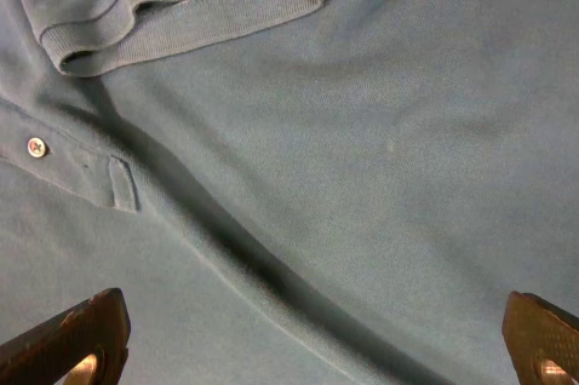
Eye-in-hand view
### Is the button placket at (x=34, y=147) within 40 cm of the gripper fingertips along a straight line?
Yes.

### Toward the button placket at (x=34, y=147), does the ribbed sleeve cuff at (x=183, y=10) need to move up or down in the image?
down

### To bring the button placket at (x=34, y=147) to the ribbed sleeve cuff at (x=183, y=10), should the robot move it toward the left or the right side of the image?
right

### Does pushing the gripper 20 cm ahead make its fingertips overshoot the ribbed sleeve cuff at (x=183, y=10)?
Yes.

